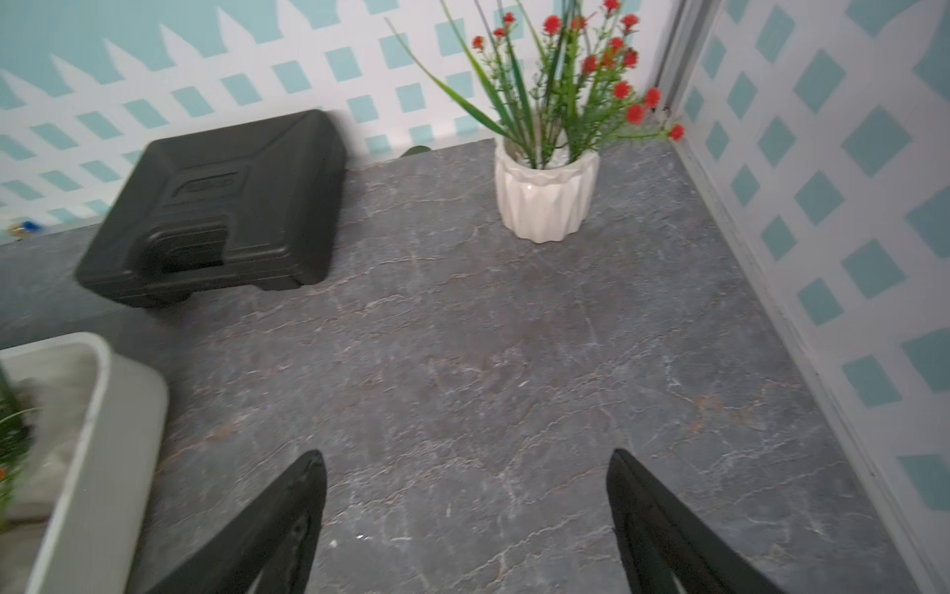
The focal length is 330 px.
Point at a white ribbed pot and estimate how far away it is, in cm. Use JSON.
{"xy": [542, 196], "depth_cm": 27.1}
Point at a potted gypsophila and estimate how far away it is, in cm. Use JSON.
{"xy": [579, 110], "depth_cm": 23.7}
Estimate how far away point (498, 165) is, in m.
0.28
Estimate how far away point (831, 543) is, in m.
0.20
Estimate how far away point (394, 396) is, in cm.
28.0
